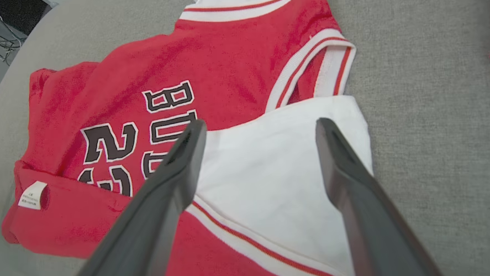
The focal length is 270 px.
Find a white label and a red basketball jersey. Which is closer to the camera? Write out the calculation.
White label: at (32, 195), depth ≈ 28.7 cm
Red basketball jersey: at (235, 53), depth ≈ 24.0 cm
Compare the depths: 24.0 < 28.7
Closer: red basketball jersey
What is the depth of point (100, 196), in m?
0.251
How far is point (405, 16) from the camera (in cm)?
19.7
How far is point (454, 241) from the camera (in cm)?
13.9
